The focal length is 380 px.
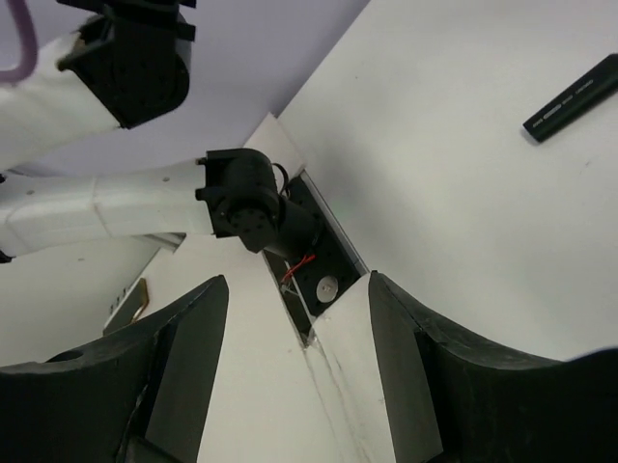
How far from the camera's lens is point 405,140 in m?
0.41

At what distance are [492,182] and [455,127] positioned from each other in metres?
0.08

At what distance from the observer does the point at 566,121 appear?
0.29 meters

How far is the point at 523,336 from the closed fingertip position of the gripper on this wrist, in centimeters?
19.9

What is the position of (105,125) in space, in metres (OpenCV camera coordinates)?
(-0.149, -0.079, 0.274)

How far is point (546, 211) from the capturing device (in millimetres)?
283

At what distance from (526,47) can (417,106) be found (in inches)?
4.39

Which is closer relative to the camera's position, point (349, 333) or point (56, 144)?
point (56, 144)

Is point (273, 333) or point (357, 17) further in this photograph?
point (357, 17)

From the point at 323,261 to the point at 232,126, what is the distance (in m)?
0.35

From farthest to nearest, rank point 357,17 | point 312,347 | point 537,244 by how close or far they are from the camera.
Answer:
point 357,17, point 312,347, point 537,244

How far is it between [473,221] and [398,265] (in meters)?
0.08

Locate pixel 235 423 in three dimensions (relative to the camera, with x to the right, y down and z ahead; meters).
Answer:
(-0.088, 0.222, 0.442)

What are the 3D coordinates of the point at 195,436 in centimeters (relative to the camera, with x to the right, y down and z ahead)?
(-3.3, 5.8, 10.9)

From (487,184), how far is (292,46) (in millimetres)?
415

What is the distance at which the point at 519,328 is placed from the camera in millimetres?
268

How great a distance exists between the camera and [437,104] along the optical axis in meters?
0.40

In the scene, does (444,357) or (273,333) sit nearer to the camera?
(444,357)

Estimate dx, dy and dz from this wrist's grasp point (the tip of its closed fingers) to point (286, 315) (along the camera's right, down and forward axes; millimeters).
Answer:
(-24, 77, 300)

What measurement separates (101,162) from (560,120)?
24.65 inches

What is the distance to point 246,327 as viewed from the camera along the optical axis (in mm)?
494

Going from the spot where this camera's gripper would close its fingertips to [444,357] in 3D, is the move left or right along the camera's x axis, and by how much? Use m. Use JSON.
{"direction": "right", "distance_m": 0.030}

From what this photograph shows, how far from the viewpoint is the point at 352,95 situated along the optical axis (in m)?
0.51

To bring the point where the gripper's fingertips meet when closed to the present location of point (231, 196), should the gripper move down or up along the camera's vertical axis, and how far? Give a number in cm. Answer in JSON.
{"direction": "up", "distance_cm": 5.3}

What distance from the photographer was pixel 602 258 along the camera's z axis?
248mm

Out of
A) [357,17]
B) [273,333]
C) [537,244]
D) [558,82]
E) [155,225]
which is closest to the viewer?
[537,244]

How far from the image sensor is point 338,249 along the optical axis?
0.42 metres
